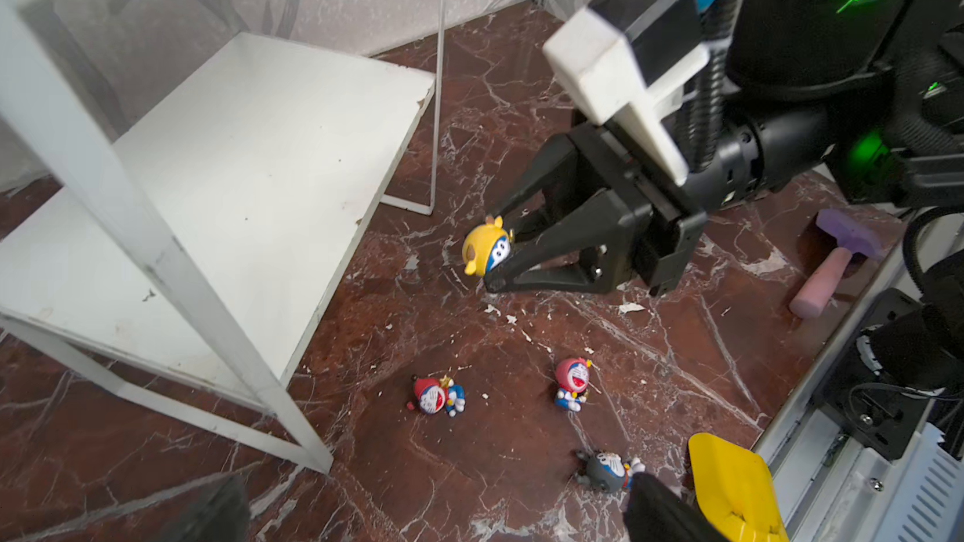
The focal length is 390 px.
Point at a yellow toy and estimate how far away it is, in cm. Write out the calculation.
Position in the image: (487, 248)
Endpoints: (465, 261), (505, 231)
Apparent span = sqrt((505 - 465)^2 + (261 - 231)^2) = 50 px
Real span ≈ 2.8 cm
Distance = focal length * real span / apparent span = 390 * 2.8 / 50 = 21.8 cm
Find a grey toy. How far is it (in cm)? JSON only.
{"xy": [607, 475], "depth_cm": 30.8}
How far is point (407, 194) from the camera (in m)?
0.499
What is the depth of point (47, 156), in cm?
7.3
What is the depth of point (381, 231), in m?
0.464
